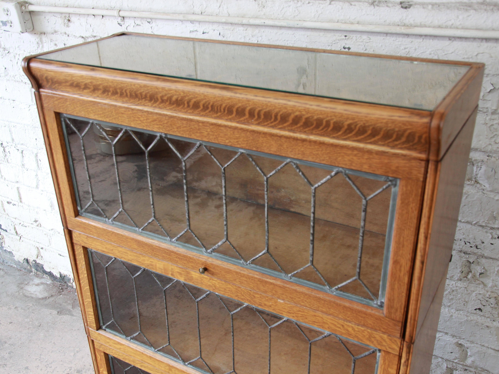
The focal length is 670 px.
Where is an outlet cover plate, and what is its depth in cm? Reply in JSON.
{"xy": [14, 15], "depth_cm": 179.2}
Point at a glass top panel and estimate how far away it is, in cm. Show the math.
Location: (276, 68)
Edges: (44, 55), (450, 85)
Size in the image = √((450 − 44)² + (85 − 55)²) = 407 px
Actual size ≈ 71.0 cm
Depth = focal length × actual size ÷ size in the image = 670 × 71.0 ÷ 407 = 116.9 cm
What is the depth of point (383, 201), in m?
1.021
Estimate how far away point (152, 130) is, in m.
1.180
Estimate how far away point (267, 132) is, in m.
1.058
